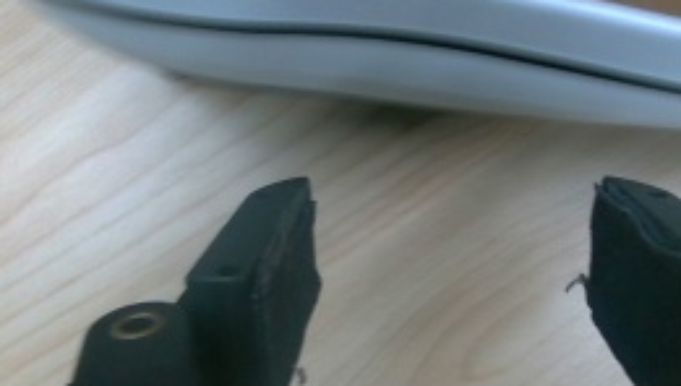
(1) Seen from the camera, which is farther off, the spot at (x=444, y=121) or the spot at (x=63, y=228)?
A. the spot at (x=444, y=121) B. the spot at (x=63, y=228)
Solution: B.
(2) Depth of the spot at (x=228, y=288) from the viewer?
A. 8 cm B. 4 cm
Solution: A.
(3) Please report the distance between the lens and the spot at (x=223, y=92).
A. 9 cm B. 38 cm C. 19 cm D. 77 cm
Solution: C.
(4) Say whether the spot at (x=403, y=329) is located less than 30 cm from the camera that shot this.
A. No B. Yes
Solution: B.
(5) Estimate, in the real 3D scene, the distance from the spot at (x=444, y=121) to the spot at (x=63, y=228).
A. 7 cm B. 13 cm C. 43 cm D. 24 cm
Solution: B.
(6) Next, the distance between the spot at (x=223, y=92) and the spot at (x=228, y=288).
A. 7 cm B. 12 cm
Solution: B.
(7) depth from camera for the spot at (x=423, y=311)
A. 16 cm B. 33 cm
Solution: A.
